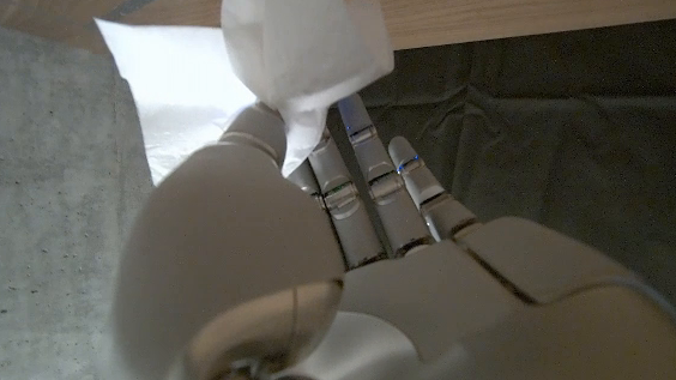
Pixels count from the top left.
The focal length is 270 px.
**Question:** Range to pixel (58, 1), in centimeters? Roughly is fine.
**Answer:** 38 centimeters.

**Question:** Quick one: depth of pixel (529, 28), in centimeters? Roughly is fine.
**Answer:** 31 centimeters.

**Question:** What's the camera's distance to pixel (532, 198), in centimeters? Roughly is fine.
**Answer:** 33 centimeters.

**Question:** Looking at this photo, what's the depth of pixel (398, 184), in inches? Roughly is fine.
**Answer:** 5 inches.

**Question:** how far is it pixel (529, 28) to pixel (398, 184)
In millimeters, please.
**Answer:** 305 millimeters.

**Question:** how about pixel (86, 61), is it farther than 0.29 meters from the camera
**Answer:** Yes.

